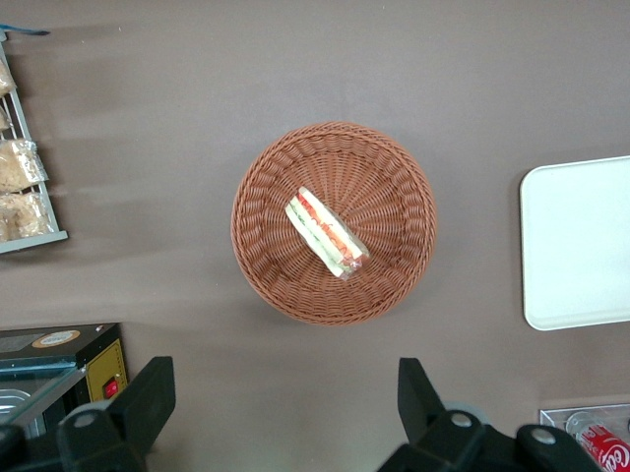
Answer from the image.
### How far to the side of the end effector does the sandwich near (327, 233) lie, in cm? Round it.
From here, 3 cm right.

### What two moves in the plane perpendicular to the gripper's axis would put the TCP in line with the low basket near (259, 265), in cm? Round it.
It's 7 cm left and 5 cm down.

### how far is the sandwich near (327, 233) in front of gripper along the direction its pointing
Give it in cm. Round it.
The sandwich near (327, 233): 34 cm.

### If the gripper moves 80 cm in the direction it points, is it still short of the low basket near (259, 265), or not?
No.

